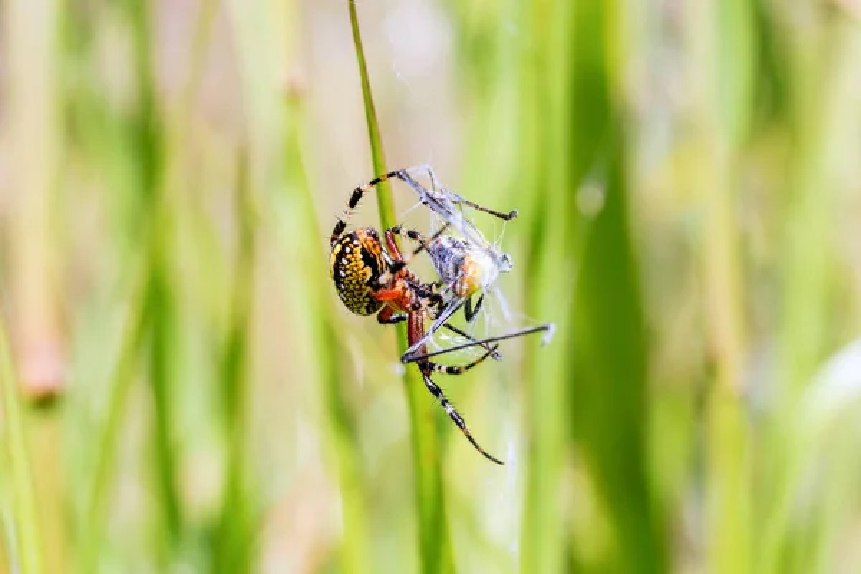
Answer this for the image: pixel 129,197 closer to the camera than pixel 508,60? Return a boolean. false
Less than 7 cm from the camera: is that where pixel 494,145 is? Return a boolean. false
The spider seen at 411,294 is how far from the camera? (in centimetres) 16.9
Give me the range from the camera to pixel 589,171. (in centimetres) 16.5
How much is the distance from pixel 129,197 to the spider seen at 411,294? (in centimetres) 4.4
Measure how far pixel 508,60 and pixel 494,145 are from each other. (in centimetres) 1.0
